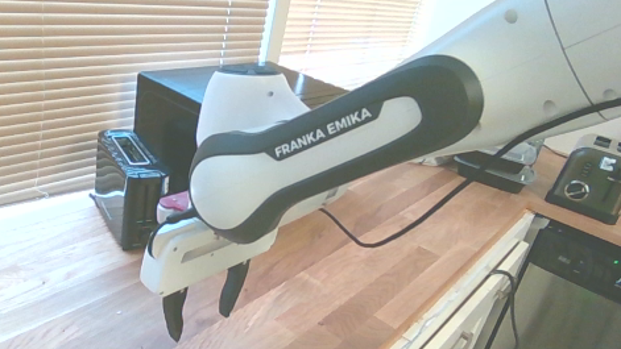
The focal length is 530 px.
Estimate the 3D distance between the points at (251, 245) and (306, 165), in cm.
28.9
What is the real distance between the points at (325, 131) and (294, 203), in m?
0.066
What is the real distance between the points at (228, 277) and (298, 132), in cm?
34.9
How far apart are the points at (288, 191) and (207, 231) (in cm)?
20.2
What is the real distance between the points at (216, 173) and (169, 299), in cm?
25.4
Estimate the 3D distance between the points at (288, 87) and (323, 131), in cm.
16.4
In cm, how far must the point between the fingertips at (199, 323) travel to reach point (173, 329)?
5.2
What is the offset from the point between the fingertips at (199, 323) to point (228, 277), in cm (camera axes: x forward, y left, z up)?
0.3, -3.8, 6.0
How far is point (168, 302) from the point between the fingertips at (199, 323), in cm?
8.0
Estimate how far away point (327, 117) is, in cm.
38.5
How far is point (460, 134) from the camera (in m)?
0.350
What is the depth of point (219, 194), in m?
0.439
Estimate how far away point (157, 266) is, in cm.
56.8
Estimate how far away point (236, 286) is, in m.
0.703
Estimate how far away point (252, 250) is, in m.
0.678
